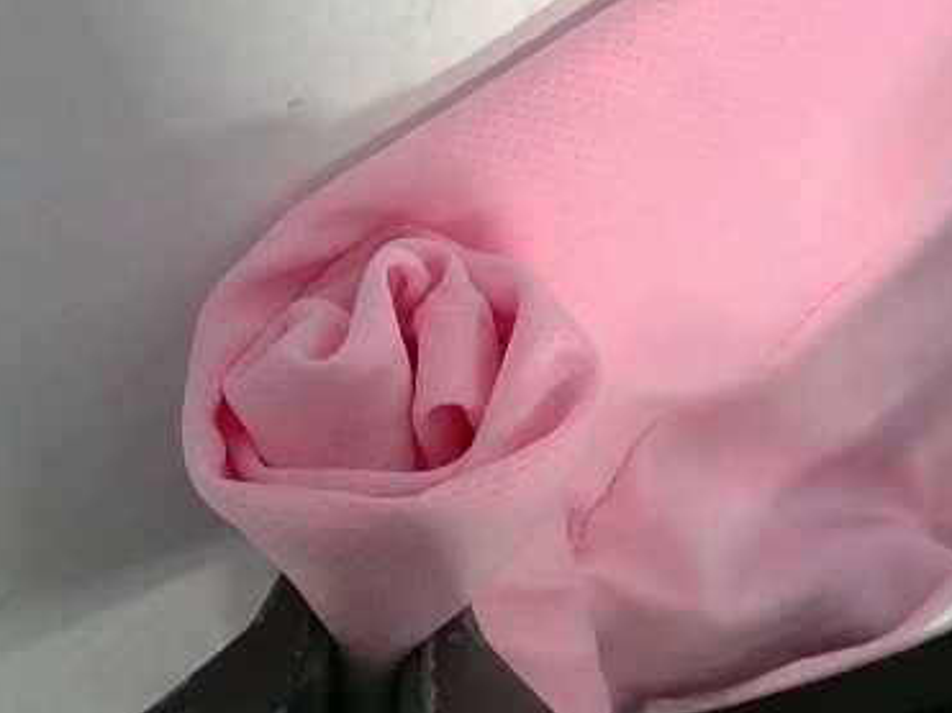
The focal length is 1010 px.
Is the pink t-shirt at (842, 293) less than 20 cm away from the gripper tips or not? Yes
